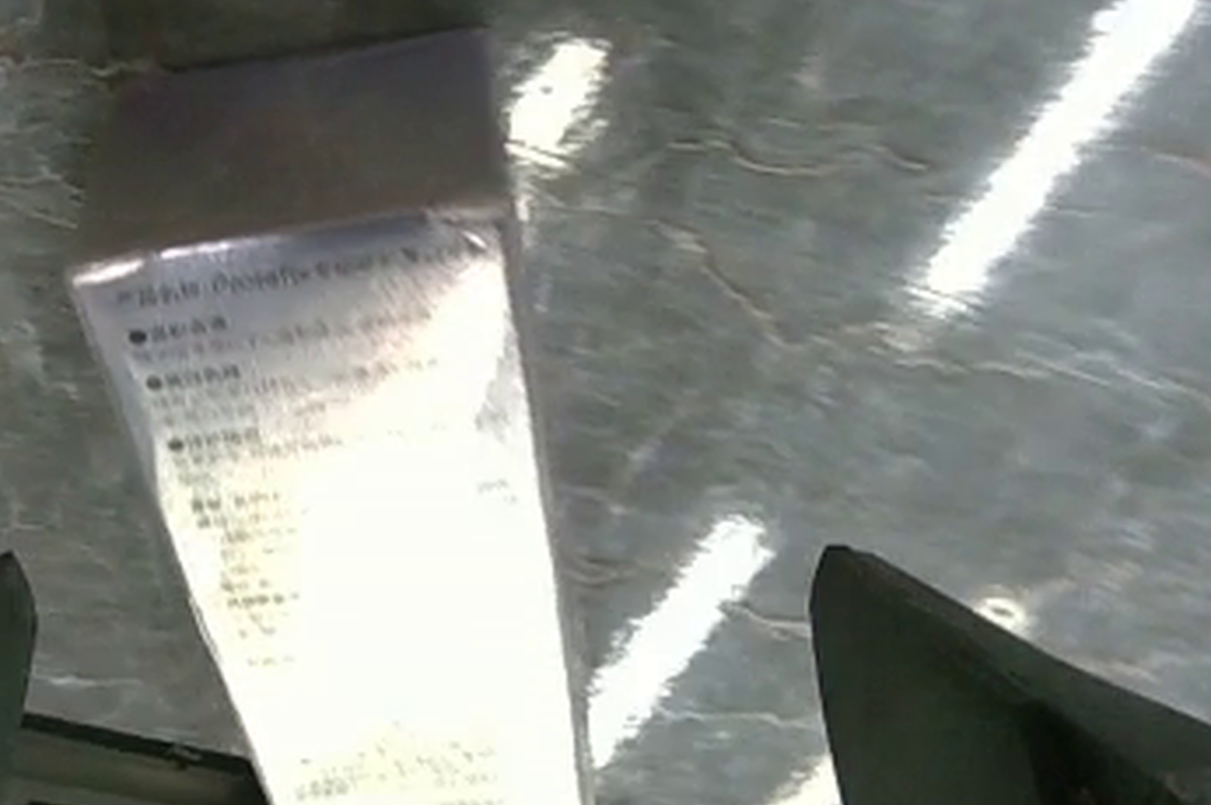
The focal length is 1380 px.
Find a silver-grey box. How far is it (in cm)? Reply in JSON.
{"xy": [292, 285], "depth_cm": 13.3}
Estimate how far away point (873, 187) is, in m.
0.17
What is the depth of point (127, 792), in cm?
25.4
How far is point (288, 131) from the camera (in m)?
0.14
